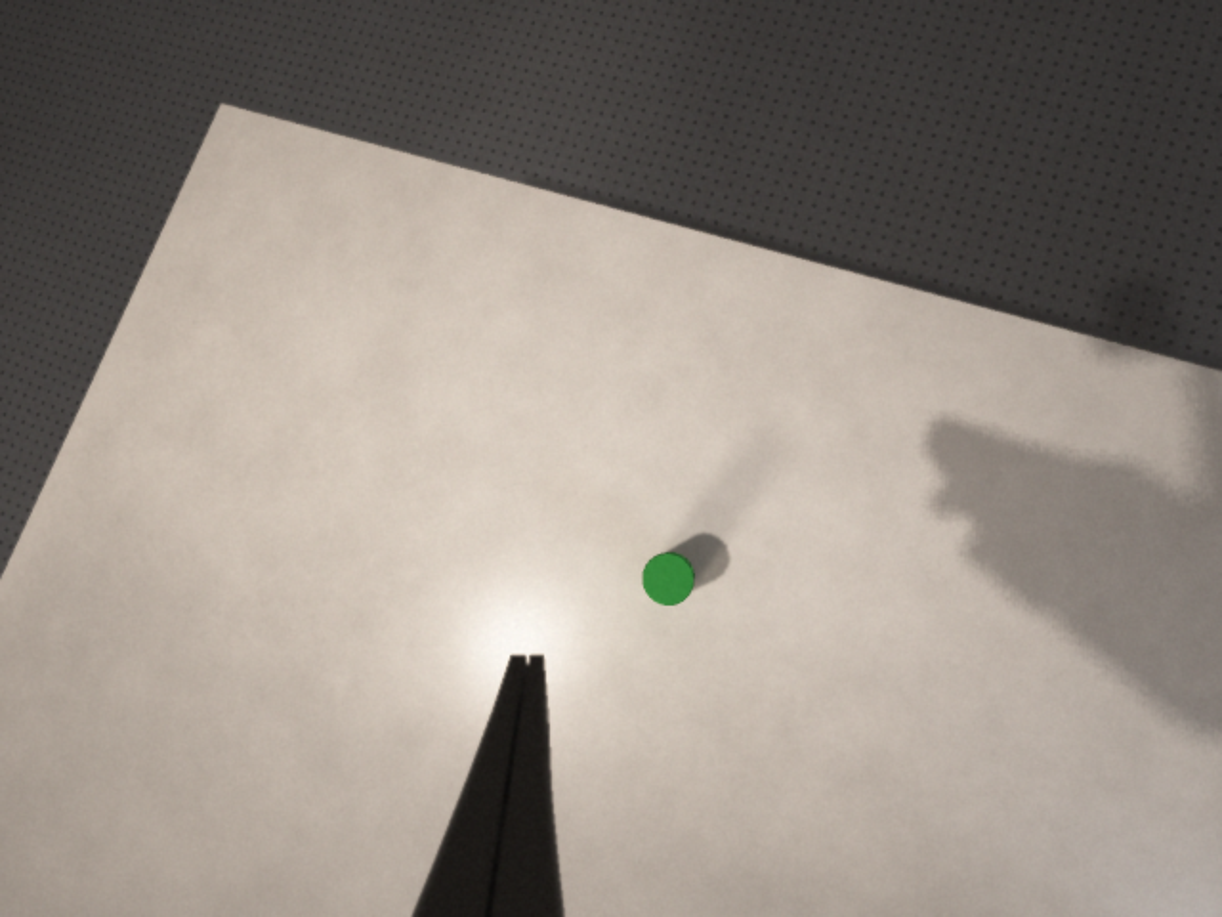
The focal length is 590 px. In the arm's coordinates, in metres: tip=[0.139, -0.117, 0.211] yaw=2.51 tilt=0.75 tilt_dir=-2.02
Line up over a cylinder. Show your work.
Cylinder: at (669, 577)
Where the gripper would land if lowered straight down: (654, 581)
Gap right in the image ≈ 0.009 m
Gap up in the image ≈ 0.003 m
Image right, in the arm's axes = (cos(yaw), sin(yaw)) = (cos(2.51), sin(2.51)) = (-0.807, 0.590)
Image up, in the arm's axes = (-sin(yaw), cos(yaw)) = (-0.590, -0.807)
Move = gap right × image right + gap up × image up = 0.009 × (-0.807, 0.590) + 0.003 × (-0.590, -0.807) = (-0.009, 0.003) m
Target = tip + move = (0.139, -0.117) + (-0.009, 0.003) = (0.130, -0.114) m
Length of the move = √((-0.009)² + 0.003²) = 0.009 m
Lined up to begin with (within 0.02 m)? 0.009 < 0.02, so yes
